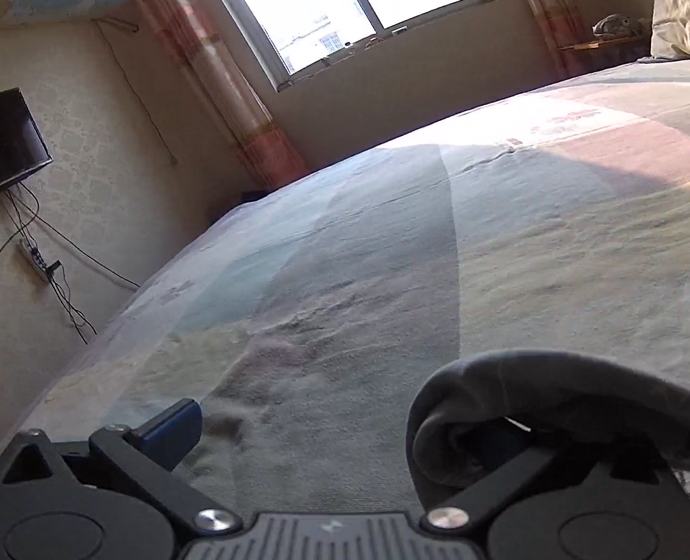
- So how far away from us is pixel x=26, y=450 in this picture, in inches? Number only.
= 2.6
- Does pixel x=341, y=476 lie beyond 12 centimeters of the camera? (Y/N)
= Y
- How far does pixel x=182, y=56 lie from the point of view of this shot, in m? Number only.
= 2.068
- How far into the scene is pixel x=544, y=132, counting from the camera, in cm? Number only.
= 56.6
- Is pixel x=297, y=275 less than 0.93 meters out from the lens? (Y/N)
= Y
